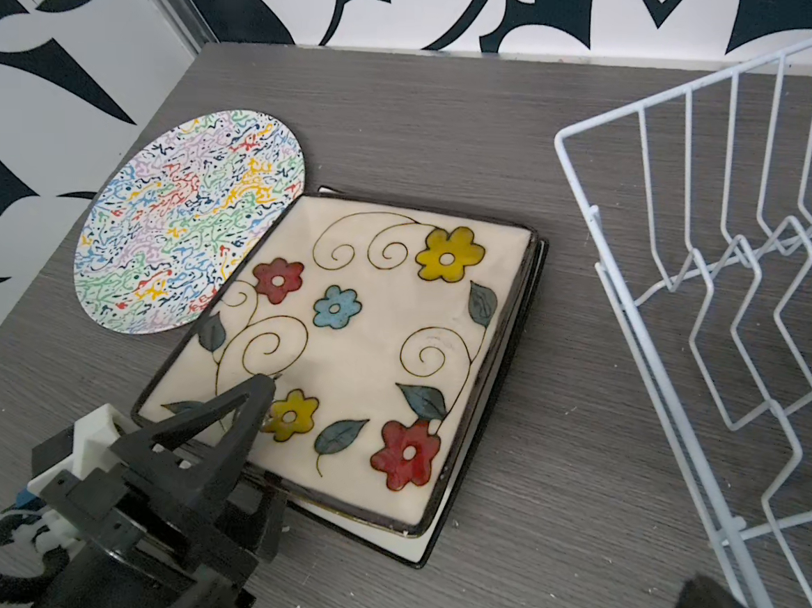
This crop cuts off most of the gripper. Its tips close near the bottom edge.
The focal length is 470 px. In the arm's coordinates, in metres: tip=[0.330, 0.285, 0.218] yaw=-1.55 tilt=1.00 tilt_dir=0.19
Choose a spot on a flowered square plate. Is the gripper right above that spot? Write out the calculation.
Flowered square plate: at (370, 305)
Where the gripper would land: (548, 606)
Error right in the image ~ -0.104 m
Error up in the image ~ 0.180 m
Image right, in the arm's axes = (cos(yaw), sin(yaw)) = (cos(-1.55), sin(-1.55)) = (0.021, -1.000)
Image up, in the arm's axes = (-sin(yaw), cos(yaw)) = (1.000, 0.021)
Move = error right * image right + error up * image up = -0.104 * (0.021, -1.000) + 0.180 * (1.000, 0.021) = (0.178, 0.108) m
New position = tip + move = (0.330, 0.285) + (0.178, 0.108) = (0.508, 0.393) m
Length of the move = sqrt(0.178**2 + 0.108**2) = 0.208 m
Lined up (within 0.02 m)? 0.208 >= 0.02, so no
